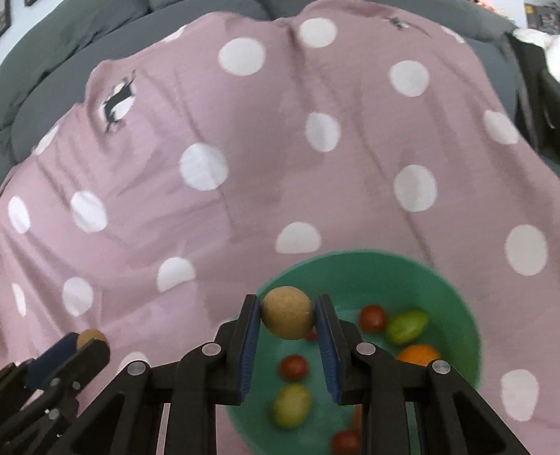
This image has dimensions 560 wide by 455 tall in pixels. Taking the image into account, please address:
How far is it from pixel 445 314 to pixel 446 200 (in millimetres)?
182

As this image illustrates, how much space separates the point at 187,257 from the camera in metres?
0.379

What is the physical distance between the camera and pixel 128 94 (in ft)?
0.931

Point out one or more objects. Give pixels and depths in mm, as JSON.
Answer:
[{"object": "orange", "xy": [419, 355], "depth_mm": 168}, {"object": "round green plastic bowl", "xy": [459, 307], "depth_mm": 159}, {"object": "rough matte skin", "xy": [287, 313], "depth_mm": 108}]

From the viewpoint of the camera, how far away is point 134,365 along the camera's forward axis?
6.3 cm

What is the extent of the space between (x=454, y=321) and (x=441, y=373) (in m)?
0.146

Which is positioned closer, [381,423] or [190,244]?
[381,423]

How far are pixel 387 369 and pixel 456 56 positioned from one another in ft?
1.757

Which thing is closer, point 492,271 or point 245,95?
point 492,271

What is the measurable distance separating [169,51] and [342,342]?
417 millimetres

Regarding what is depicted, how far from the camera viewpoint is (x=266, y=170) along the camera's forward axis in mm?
369

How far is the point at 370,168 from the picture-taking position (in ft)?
1.183

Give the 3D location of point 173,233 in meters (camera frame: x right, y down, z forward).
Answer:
(-0.159, 0.009, 0.357)

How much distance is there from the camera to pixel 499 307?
0.206 metres

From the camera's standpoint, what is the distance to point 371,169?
1.181 ft

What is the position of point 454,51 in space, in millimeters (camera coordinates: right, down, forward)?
(338, -352, 317)

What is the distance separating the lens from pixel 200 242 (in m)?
0.376

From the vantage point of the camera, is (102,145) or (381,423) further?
(102,145)
